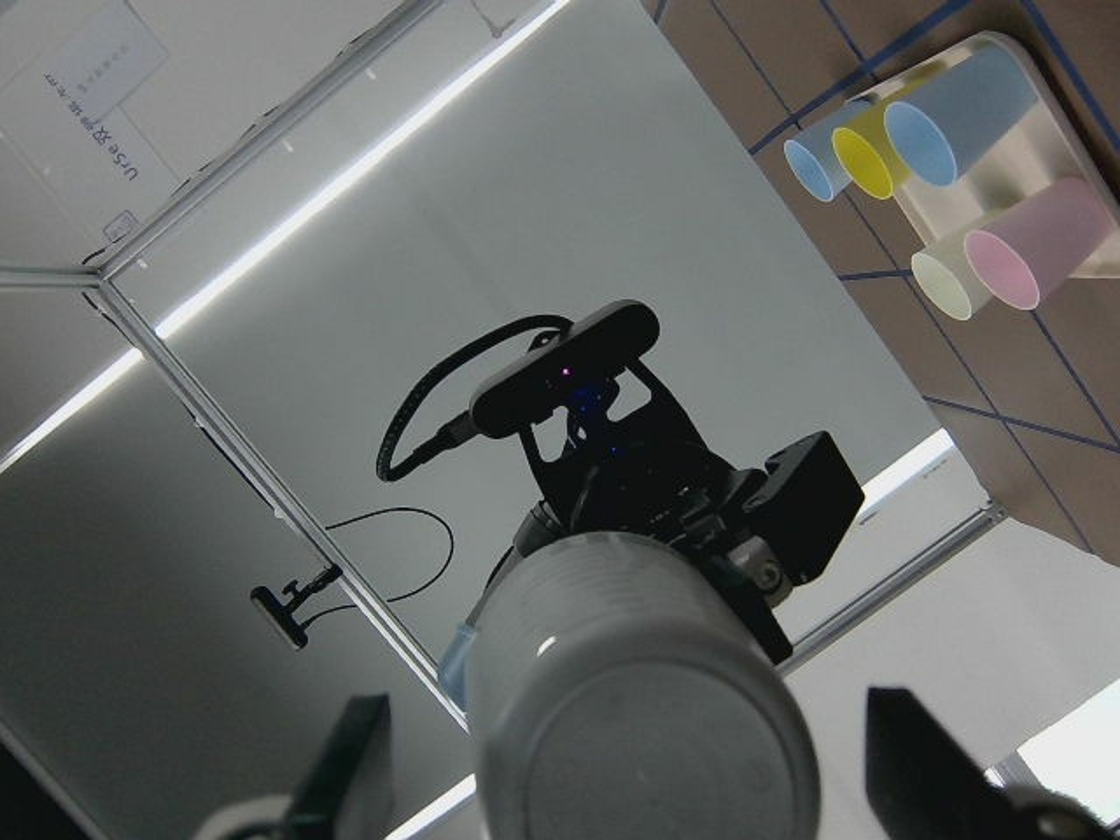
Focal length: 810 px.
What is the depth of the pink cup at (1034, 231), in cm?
61.4
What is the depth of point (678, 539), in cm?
26.2
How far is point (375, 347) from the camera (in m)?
2.413
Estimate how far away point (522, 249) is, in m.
2.359
